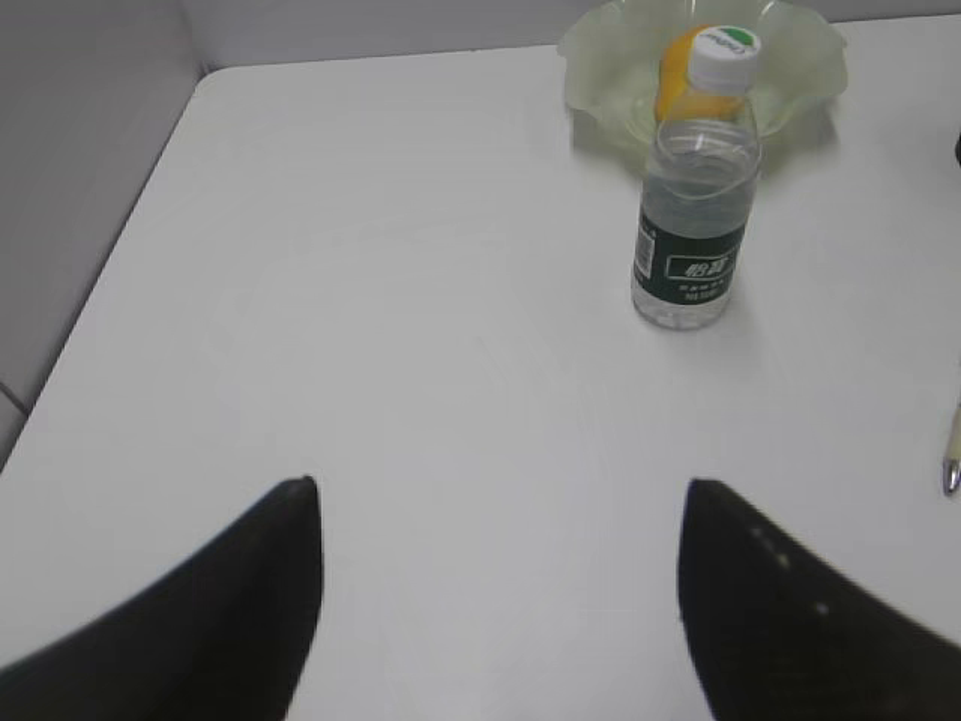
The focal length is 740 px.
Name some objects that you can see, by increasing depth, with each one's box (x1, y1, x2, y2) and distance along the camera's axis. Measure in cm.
clear plastic water bottle: [632, 26, 761, 329], 35.7 cm
pen: [941, 406, 961, 496], 35.8 cm
orange fruit: [655, 26, 740, 123], 55.4 cm
pale green bowl: [559, 0, 847, 153], 60.7 cm

